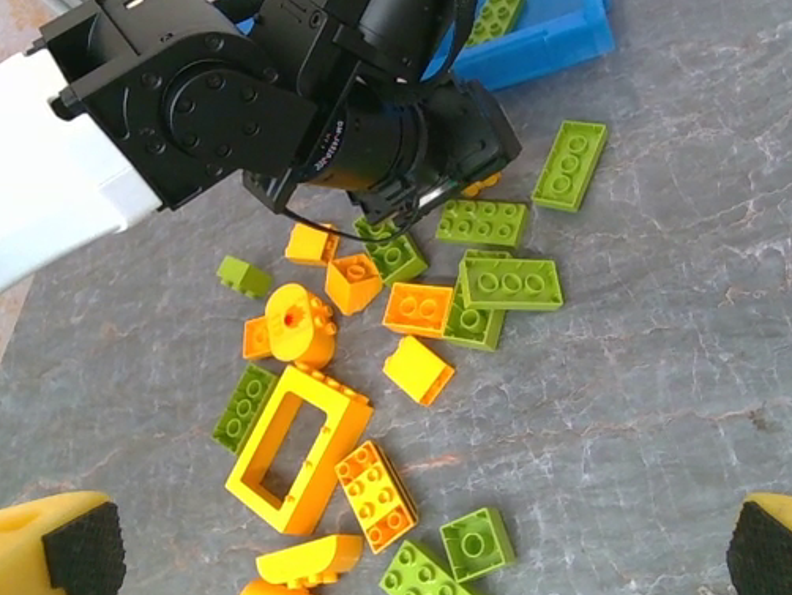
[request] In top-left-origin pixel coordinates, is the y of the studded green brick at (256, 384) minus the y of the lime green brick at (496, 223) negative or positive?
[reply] positive
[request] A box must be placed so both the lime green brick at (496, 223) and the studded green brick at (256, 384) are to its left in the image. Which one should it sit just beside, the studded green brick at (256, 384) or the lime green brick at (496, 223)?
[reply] the lime green brick
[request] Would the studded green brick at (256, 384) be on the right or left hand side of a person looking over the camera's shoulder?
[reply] left
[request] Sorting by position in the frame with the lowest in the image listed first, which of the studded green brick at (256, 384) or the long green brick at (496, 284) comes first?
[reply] the studded green brick
